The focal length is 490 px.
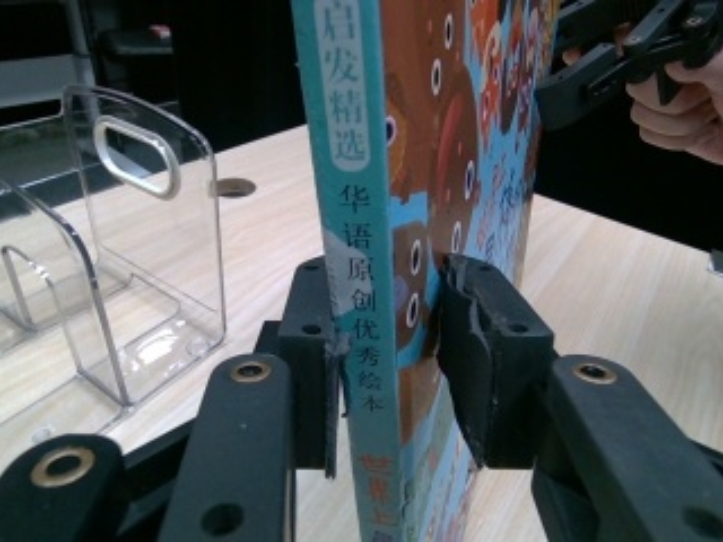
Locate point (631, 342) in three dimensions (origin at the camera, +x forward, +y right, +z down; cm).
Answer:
(38.6, 21.1, 5.6)

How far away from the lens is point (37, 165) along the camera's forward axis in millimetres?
327

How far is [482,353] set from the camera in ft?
0.258

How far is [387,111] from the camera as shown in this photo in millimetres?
64

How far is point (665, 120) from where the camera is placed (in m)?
0.300

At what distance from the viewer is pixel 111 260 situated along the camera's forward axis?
0.380 metres

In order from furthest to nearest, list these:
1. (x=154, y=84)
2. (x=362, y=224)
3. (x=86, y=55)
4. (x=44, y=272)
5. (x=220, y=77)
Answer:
1. (x=154, y=84)
2. (x=86, y=55)
3. (x=220, y=77)
4. (x=44, y=272)
5. (x=362, y=224)

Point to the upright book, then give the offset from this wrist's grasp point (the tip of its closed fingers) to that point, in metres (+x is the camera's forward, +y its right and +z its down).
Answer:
(403,170), offset (-0.041, -0.001, -0.022)

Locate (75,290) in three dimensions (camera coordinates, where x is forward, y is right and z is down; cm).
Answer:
(24.3, -14.4, 1.0)

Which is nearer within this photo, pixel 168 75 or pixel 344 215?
pixel 344 215

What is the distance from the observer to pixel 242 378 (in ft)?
0.222

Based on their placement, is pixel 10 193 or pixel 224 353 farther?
pixel 224 353

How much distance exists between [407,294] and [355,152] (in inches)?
1.05

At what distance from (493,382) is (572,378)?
12mm

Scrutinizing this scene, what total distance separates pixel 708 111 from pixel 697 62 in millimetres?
79

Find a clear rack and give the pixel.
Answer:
(41,260)

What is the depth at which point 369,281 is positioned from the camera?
0.075 meters

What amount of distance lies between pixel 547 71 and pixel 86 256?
0.845ft

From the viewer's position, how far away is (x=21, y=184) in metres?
0.324
